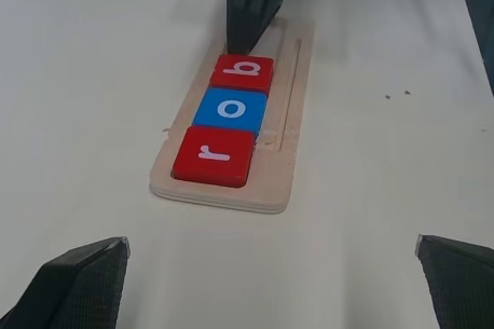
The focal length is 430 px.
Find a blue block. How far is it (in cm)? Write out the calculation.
Location: (225, 108)
Endpoints: (201, 103), (262, 115)
Apparent size = √((262 − 201)² + (115 − 103)²) = 62 px
Physical size ≈ 3.5 cm
Distance from the camera = focal length × physical size / apparent size = 430 × 3.5 / 62 = 24.3 cm
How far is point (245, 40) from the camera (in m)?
0.273
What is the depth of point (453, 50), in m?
0.302
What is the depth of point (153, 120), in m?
0.248
